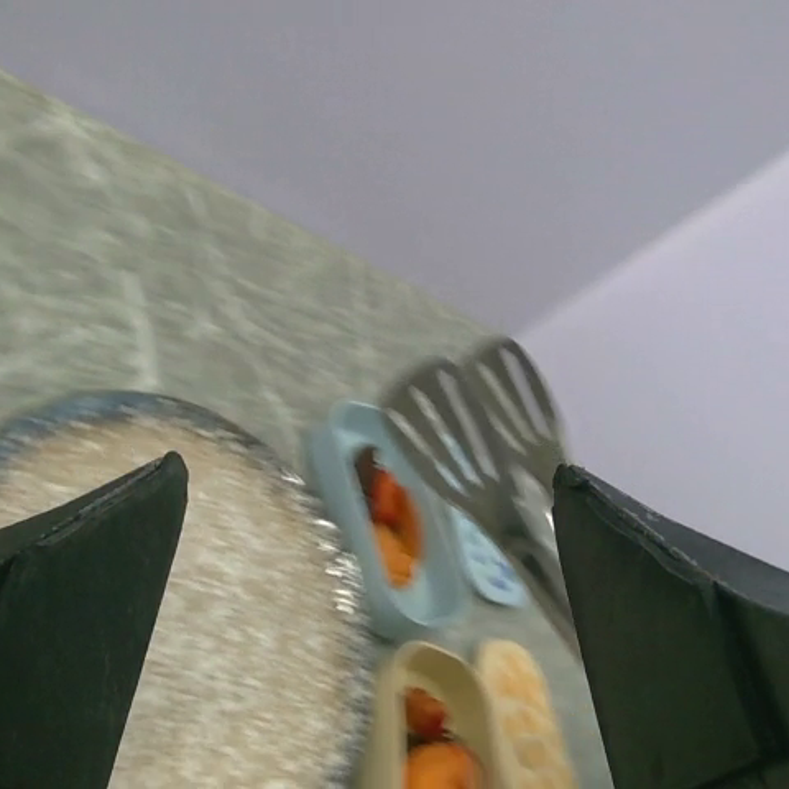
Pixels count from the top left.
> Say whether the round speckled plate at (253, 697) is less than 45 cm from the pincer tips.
yes
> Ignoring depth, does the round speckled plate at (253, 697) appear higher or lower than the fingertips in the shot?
lower
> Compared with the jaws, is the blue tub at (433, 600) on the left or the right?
right
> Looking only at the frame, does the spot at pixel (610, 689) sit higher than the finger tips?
no
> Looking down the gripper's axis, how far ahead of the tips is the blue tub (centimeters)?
approximately 13.5 cm
